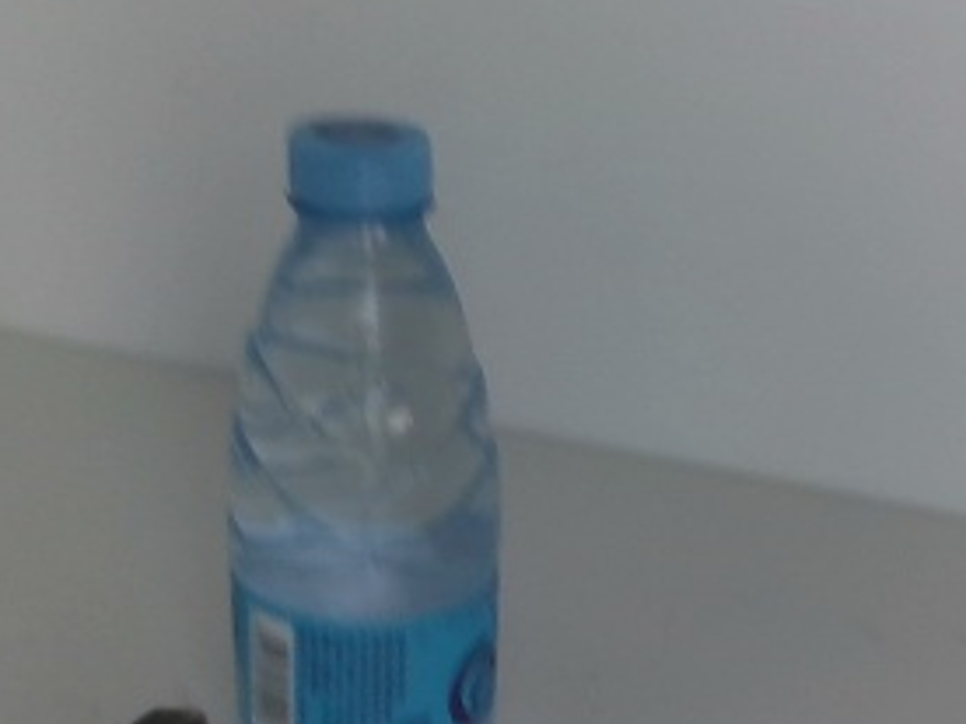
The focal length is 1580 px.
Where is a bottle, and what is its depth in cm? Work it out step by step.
Position in the image: (362, 522)
Opposite edges: (232, 479), (495, 479)
Size in the image = 495 - 232 = 263 px
Physical size: about 6.1 cm
Distance = focal length * physical size / size in the image = 1580 * 6.1 / 263 = 36.6 cm
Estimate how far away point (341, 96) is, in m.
0.58
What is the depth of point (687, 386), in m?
0.59
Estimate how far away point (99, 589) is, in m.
0.48
